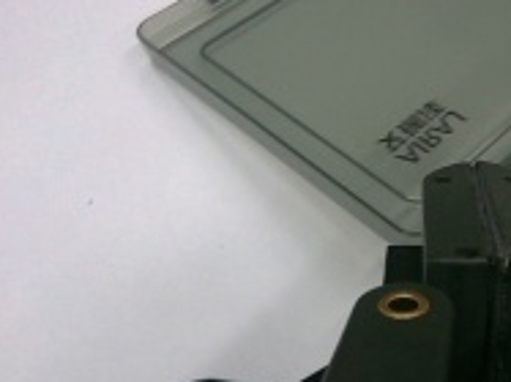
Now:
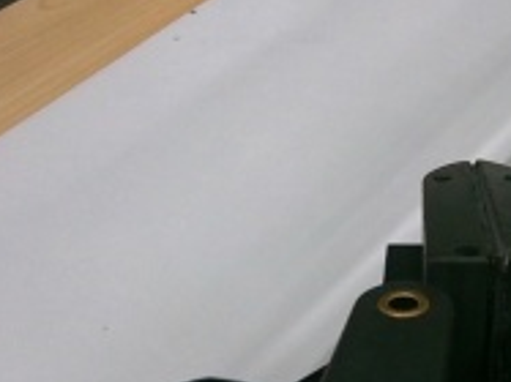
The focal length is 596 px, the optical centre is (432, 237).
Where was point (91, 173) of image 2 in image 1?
[84, 37]
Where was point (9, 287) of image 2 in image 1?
out of view
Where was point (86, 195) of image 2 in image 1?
[76, 60]
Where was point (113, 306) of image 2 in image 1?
[97, 180]
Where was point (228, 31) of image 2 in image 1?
out of view
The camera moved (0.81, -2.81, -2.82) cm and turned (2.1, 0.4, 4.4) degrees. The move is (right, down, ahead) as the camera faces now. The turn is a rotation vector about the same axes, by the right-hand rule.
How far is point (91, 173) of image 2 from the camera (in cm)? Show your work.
Same point in image 1: (84, 37)
Lens distortion: small
Without the rotation = (84, 37) rotated by (-2.1, -0.4, -4.4) degrees = (69, 87)
Shift in y = 87 - 173 = -86 px
Pixels from centre = 87 - 237 = -150 px
Depth = (focal length × move down - pixels from centre × move ahead) / shift = (596 × (-2.81) - (-150) × (-2.82)) / (-86) = (-1674.76 - 423) / (-86) = -2097.76 / (-86) = 24.4 cm
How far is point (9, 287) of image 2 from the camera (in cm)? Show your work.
Same point in image 1: out of view, so can't triangulate
Depth ≈ 21.6 cm
